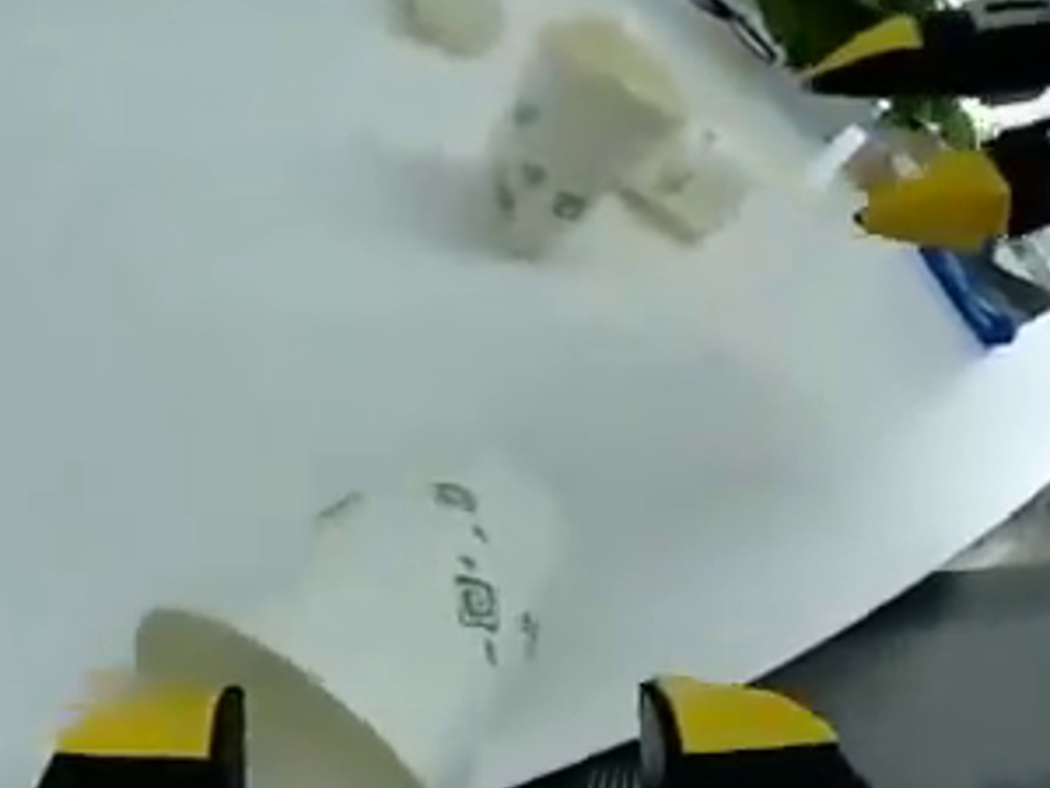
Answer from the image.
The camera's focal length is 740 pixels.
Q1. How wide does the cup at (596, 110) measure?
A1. roughly 0.055m

